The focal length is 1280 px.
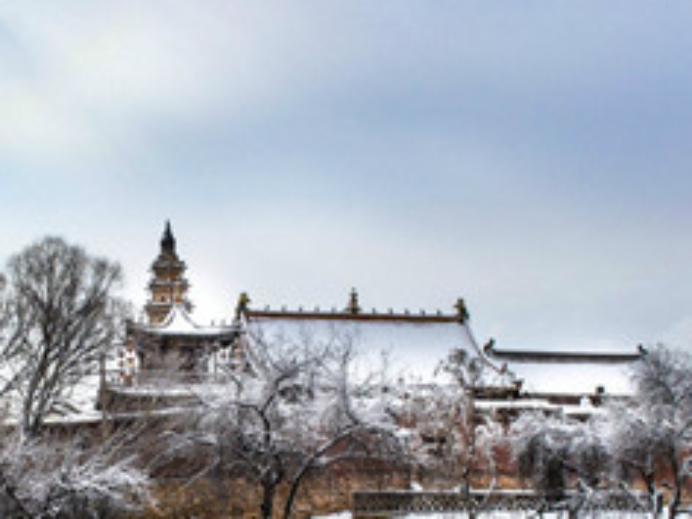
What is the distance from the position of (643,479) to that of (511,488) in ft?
35.4

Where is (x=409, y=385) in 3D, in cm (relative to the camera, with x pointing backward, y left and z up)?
(-5148, -243, -501)

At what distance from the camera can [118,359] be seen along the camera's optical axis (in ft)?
187

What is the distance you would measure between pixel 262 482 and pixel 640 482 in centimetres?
1273

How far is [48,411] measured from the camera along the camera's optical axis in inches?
1604

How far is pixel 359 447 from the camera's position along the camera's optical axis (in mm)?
43738

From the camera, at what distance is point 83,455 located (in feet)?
127

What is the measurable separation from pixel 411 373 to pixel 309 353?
52.7ft

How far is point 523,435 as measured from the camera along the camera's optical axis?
134 feet

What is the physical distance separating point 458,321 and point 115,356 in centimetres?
1818

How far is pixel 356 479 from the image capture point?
48311 mm

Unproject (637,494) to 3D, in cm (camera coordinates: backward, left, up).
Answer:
(-4041, -873, -719)

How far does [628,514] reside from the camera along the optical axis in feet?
152

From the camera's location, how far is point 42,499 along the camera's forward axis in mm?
32754

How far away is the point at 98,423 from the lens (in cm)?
4995

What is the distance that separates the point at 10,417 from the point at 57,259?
5618 millimetres

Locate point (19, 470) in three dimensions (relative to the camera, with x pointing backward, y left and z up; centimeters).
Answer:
(-3372, 882, -570)
